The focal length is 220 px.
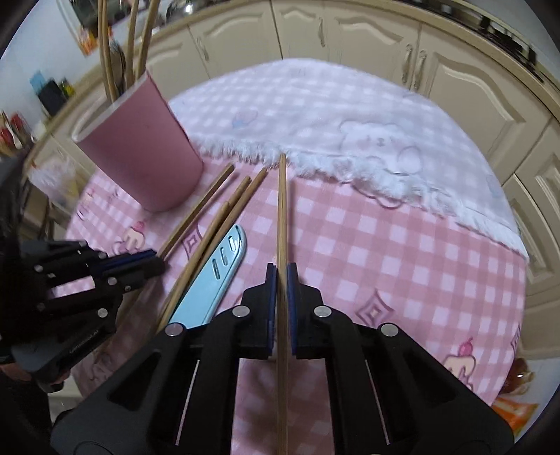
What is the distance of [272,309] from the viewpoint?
0.273ft

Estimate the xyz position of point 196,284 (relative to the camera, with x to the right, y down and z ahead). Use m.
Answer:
(-0.061, 0.050, 0.141)

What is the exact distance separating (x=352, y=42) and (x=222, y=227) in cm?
80.0

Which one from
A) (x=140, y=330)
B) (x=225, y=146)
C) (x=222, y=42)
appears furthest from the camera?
(x=222, y=42)

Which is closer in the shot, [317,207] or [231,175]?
[317,207]

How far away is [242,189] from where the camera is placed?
17.7cm

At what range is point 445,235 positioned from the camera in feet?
0.42

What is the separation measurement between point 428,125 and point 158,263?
0.939ft

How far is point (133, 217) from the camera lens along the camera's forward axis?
19.0cm

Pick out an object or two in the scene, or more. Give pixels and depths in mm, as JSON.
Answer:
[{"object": "light-blue knife", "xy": [214, 277], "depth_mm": 144}, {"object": "white fringed towel", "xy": [350, 116], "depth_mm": 195}, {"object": "pink cup", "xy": [140, 154], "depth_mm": 128}, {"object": "pink checked cloth", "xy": [403, 263], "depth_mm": 129}]

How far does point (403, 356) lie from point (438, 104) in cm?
67.8

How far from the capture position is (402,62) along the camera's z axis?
45.3 centimetres

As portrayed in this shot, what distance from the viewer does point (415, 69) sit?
429 millimetres

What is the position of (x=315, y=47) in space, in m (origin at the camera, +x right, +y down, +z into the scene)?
(0.148, -0.745, 0.734)

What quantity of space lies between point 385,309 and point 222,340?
10.4 cm

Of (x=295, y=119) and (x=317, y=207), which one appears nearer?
(x=317, y=207)

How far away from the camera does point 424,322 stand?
107mm

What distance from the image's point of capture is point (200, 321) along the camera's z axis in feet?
0.42
